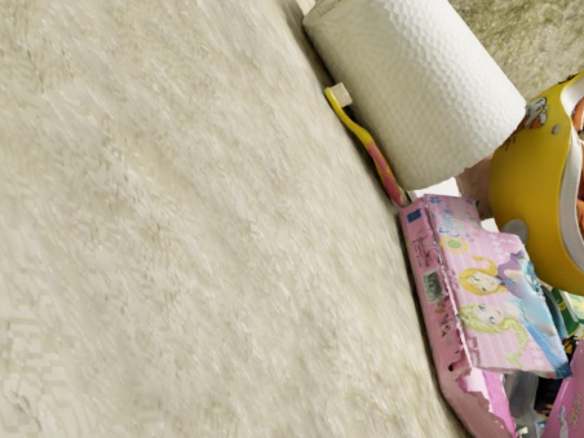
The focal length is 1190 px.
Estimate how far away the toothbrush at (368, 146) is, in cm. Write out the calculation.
Edge pixels: (330, 86), (404, 205)
True size parallel to the image plane ≈ 11.3 cm
Apparent size = sqrt((404 - 330)^2 + (205 - 86)^2) = 140 px
Distance from the camera = focal length * true size / apparent size = 1190 * 11.3 / 140 = 96.0 cm
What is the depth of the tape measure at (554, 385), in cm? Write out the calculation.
Edge pixels: (571, 337), (539, 414)
True size parallel to the image plane ≈ 6.8 cm
Apparent size = sqrt((571 - 539)^2 + (414 - 337)^2) = 83 px
Distance from the camera = focal length * true size / apparent size = 1190 * 6.8 / 83 = 97.5 cm
